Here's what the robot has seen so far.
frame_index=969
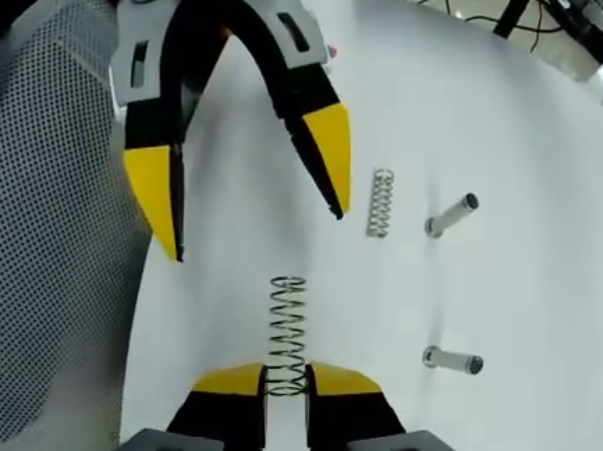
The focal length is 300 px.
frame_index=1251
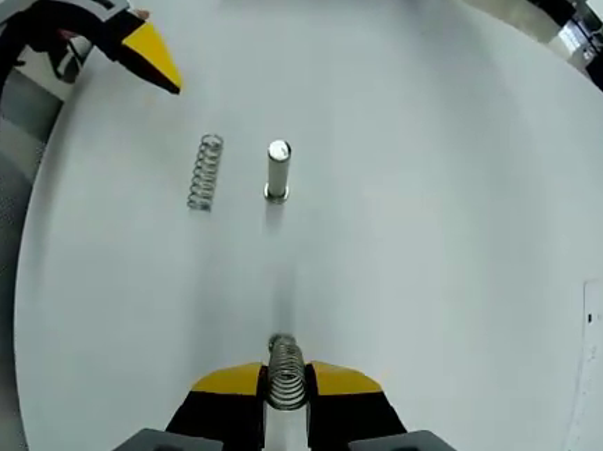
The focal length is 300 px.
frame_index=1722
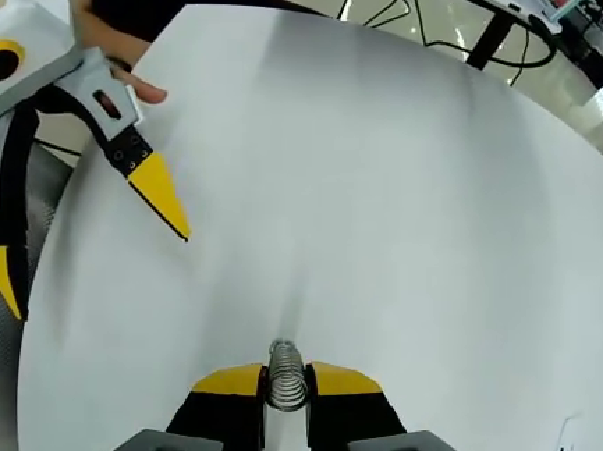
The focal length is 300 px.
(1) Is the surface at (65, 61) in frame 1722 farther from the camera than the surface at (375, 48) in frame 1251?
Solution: no
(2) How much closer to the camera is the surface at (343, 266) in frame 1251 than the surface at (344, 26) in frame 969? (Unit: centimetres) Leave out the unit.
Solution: 11.3
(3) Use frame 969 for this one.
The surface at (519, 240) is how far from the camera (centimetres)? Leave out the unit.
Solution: 22.5
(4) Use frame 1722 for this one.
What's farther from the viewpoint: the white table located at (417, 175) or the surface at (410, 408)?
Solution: white table located at (417, 175)
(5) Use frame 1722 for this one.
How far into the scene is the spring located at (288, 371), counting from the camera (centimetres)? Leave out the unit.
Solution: 10.8
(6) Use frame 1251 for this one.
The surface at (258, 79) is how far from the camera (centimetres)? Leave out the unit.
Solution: 22.2
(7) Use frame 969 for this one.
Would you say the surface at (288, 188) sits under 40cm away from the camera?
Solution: yes
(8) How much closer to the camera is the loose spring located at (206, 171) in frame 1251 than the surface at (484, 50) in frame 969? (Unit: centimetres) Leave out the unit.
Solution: 12.6
